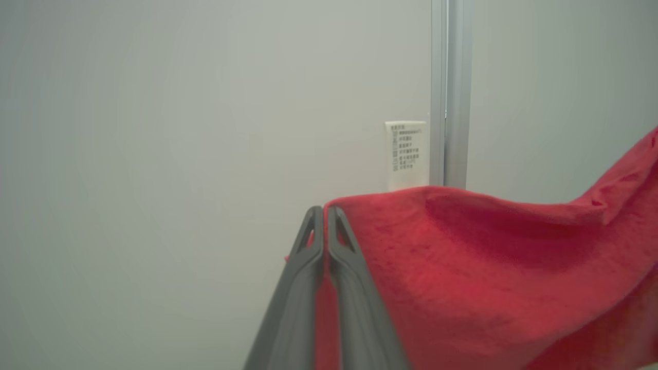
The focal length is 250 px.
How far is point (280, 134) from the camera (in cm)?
39.7
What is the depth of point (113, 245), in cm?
38.5
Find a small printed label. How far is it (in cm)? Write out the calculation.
Location: (406, 154)
Endpoints: (386, 156), (428, 154)
Span in pixels = √((428 - 386)² + (156 - 154)²) = 42 px
Physical span ≈ 7.5 cm
Distance = focal length · physical span / span in pixels = 250 · 7.5 / 42 = 44.6 cm
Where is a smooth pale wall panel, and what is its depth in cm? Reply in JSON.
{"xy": [154, 154], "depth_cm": 37.5}
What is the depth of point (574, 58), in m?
0.439
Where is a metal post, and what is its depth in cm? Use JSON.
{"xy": [451, 92], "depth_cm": 43.2}
